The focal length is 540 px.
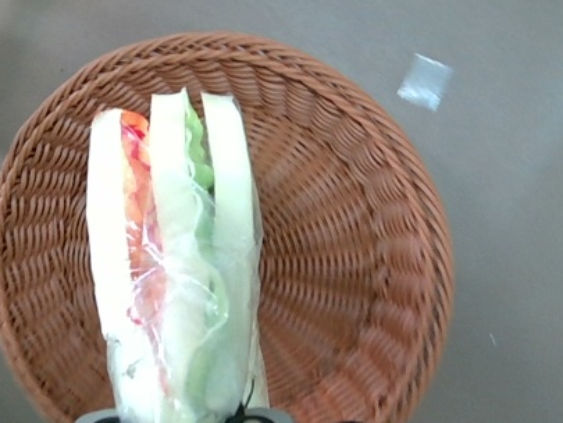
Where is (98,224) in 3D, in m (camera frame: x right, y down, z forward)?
(-0.047, 0.003, 0.134)

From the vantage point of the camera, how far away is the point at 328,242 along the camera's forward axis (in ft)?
1.193

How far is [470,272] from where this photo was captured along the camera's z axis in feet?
1.232

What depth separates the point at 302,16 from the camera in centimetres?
35.9

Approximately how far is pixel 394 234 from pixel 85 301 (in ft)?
0.725

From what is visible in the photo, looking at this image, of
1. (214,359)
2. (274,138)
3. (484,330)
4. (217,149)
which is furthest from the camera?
(484,330)

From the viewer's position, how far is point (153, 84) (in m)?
0.331

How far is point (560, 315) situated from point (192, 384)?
33.0 cm

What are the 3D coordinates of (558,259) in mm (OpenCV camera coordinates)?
(179, 31, 372)

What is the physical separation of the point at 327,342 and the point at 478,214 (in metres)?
0.131

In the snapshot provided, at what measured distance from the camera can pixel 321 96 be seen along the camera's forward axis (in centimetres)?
31.5

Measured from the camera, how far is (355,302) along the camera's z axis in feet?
1.208

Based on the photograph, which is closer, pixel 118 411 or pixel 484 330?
pixel 118 411

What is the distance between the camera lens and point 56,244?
37.2 centimetres

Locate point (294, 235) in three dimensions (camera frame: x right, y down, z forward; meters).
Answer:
(0.008, 0.016, 0.363)

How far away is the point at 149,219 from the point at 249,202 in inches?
1.02

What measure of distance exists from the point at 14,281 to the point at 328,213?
21.5 cm

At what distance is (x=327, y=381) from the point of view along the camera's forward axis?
0.371 metres

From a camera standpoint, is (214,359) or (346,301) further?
(346,301)

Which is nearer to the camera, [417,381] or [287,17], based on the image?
[417,381]

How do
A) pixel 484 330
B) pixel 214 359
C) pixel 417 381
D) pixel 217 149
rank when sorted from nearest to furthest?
pixel 214 359, pixel 217 149, pixel 417 381, pixel 484 330

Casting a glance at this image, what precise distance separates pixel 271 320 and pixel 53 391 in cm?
15.4

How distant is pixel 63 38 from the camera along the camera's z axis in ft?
1.212
